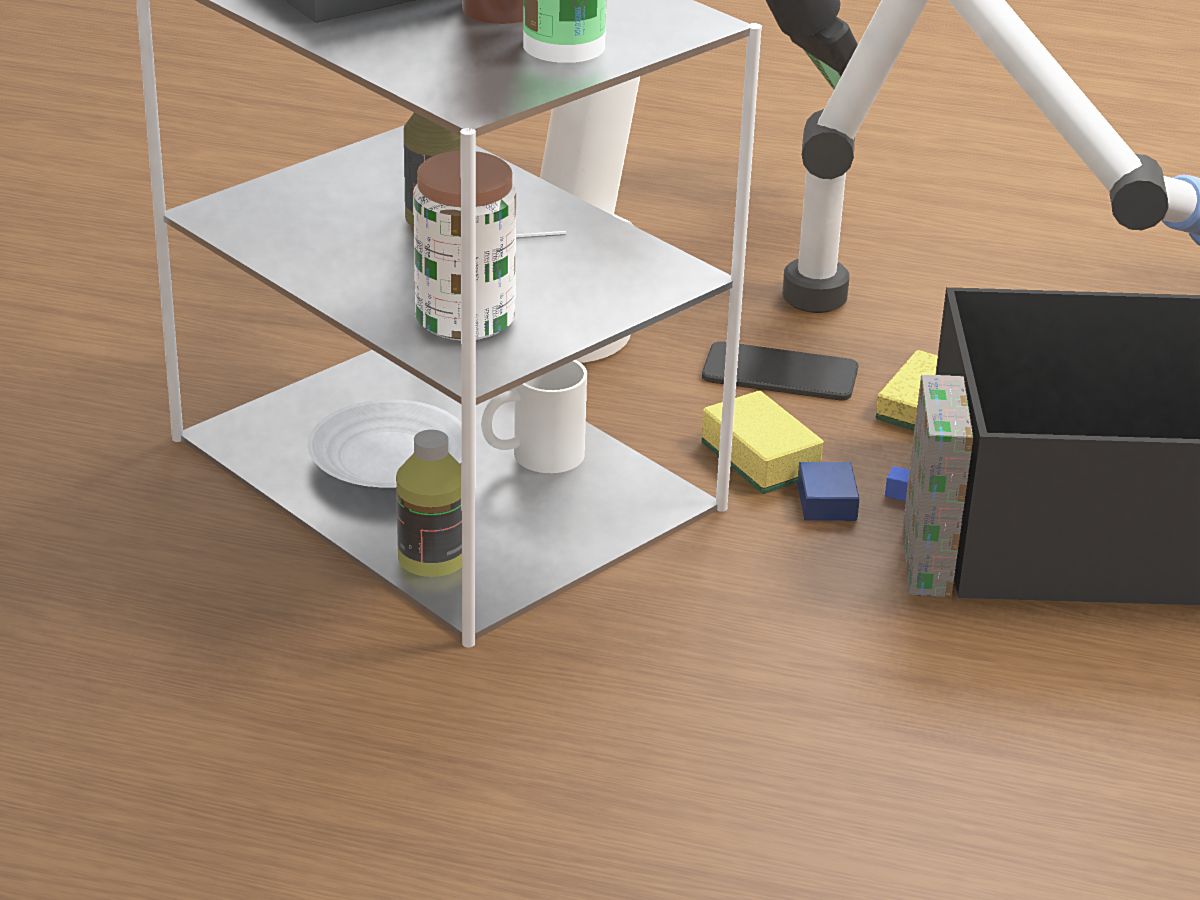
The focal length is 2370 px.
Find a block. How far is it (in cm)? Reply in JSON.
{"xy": [828, 491], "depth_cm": 218.9}
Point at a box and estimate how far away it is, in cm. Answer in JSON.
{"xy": [937, 485], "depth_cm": 203.8}
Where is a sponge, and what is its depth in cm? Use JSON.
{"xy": [763, 441], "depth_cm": 223.3}
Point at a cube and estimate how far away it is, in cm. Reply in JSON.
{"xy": [897, 483], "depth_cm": 221.9}
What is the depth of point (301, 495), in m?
2.193
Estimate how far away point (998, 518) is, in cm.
205.4
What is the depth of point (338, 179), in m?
2.214
